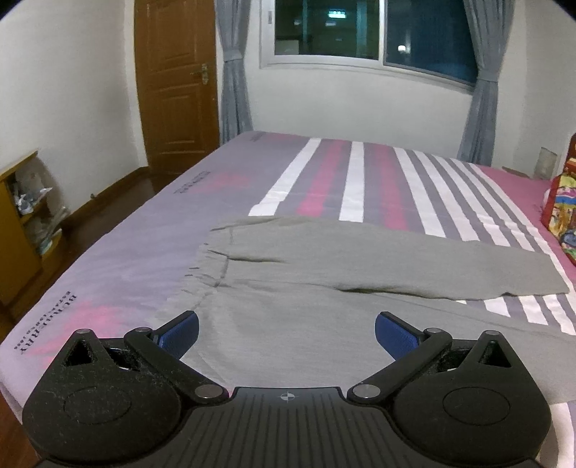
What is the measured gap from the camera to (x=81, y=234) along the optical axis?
152.6cm

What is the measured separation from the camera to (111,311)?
0.36 metres

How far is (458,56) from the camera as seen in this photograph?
1314 mm

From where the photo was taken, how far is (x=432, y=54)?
54.32 inches

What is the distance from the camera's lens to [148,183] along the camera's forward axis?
7.114 feet

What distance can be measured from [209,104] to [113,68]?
1.04 meters

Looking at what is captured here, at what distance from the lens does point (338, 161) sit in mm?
953

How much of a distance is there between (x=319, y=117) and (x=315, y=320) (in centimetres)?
182.2

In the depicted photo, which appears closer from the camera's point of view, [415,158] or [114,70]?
[415,158]

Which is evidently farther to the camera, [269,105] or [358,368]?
[269,105]

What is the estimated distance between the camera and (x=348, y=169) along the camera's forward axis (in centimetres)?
88.7

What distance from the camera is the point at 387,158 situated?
101.7cm

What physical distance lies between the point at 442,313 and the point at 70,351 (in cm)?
45.4

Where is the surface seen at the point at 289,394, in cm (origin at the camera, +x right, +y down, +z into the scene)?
(0.0, 3.7, 6.0)

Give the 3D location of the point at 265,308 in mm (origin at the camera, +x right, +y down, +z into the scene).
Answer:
(-35, 91, 395)

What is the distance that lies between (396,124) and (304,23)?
1.05m

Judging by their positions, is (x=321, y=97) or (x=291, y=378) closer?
(x=291, y=378)

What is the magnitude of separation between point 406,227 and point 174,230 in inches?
20.84

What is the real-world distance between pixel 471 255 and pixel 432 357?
0.56m

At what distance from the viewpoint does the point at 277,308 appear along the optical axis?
1.299 feet

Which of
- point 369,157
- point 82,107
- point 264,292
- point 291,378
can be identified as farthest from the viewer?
point 82,107

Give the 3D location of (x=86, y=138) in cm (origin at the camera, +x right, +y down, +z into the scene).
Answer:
(-164.6, -89.6, 157.4)

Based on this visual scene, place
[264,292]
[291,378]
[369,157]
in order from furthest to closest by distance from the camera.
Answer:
[369,157]
[264,292]
[291,378]
